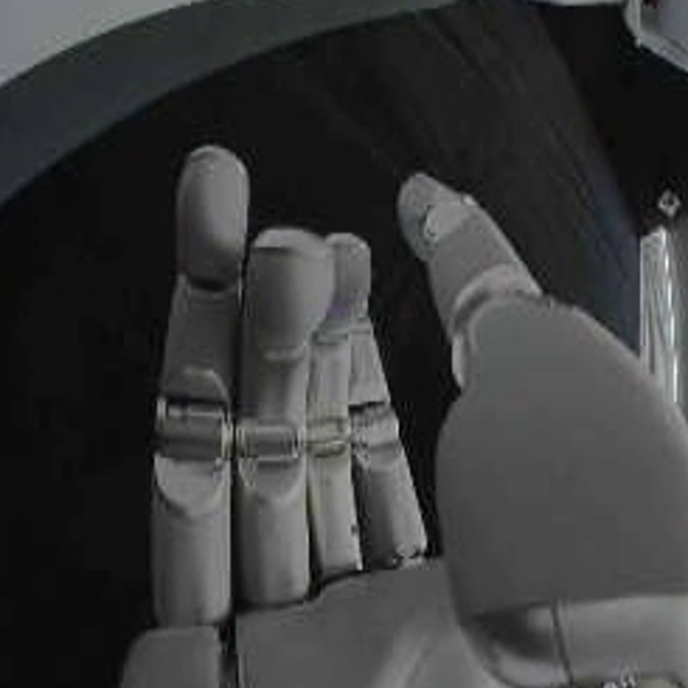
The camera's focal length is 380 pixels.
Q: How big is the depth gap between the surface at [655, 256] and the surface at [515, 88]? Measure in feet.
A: 1.6 ft
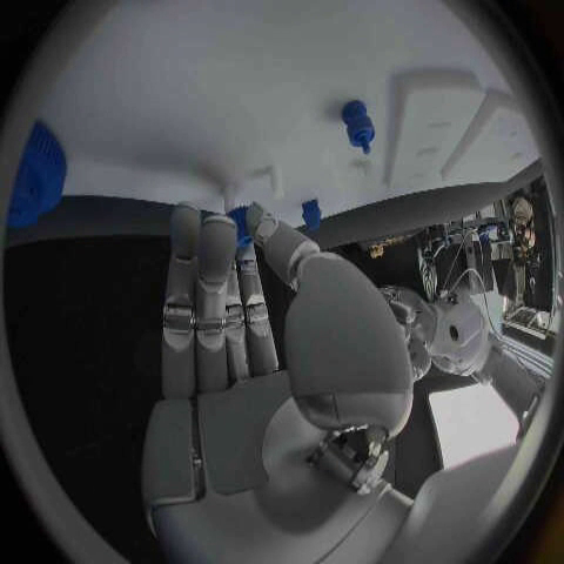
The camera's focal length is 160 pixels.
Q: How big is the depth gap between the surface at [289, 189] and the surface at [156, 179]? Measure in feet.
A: 0.2 ft
